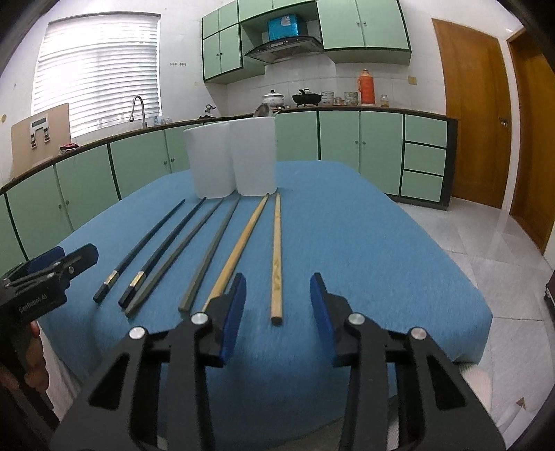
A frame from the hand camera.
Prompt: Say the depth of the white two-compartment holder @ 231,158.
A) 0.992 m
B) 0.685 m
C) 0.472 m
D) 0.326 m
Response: D)

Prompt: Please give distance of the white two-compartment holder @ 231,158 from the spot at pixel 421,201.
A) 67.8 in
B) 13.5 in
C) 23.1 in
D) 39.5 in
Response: A)

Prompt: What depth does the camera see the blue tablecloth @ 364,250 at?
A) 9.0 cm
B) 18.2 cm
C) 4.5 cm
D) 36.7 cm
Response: B)

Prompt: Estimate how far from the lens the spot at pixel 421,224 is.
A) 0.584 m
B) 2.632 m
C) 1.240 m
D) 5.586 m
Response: C)

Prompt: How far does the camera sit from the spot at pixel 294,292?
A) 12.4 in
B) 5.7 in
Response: B)

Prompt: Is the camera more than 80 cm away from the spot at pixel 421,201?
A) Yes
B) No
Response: A)

